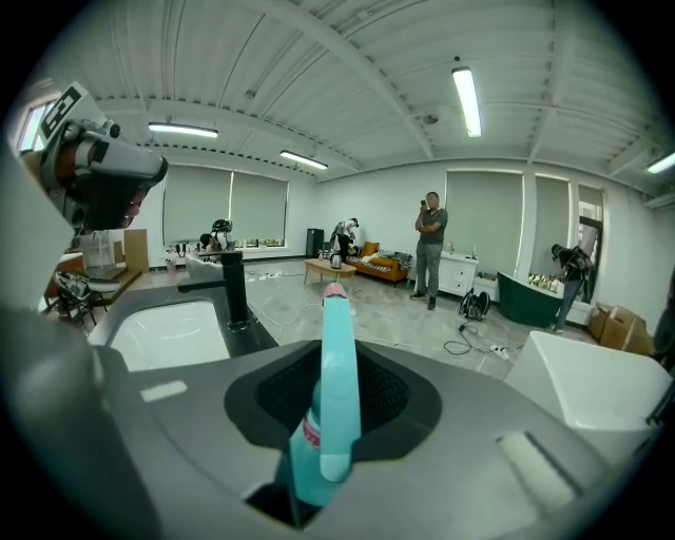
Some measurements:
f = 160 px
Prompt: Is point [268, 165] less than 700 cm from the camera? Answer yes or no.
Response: yes

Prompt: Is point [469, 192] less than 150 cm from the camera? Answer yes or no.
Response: no

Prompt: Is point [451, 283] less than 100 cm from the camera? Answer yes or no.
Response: no

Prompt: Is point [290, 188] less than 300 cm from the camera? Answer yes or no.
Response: no

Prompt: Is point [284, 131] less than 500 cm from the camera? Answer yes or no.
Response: yes

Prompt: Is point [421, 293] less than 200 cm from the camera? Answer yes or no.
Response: no

